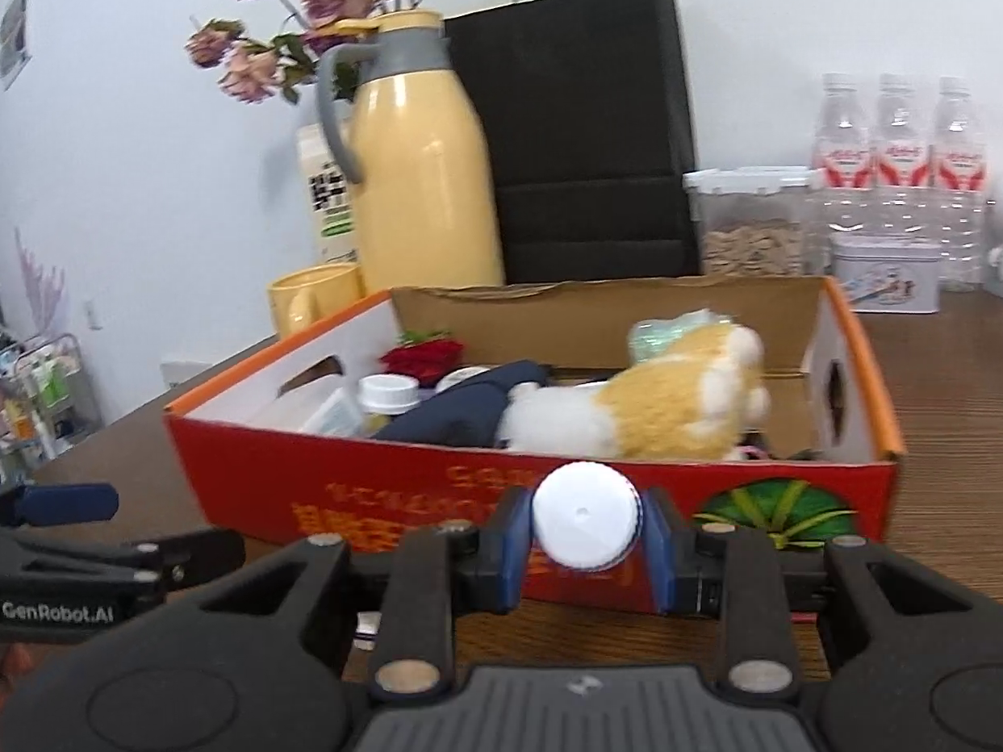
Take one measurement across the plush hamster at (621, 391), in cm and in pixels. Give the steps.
Real size ≈ 12.3 cm
Endpoints: (511, 391), (766, 391)
Size in the image = 766 - 511 = 255 px
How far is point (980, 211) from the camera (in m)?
0.512
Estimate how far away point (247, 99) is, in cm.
55.9
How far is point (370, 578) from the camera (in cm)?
8.8
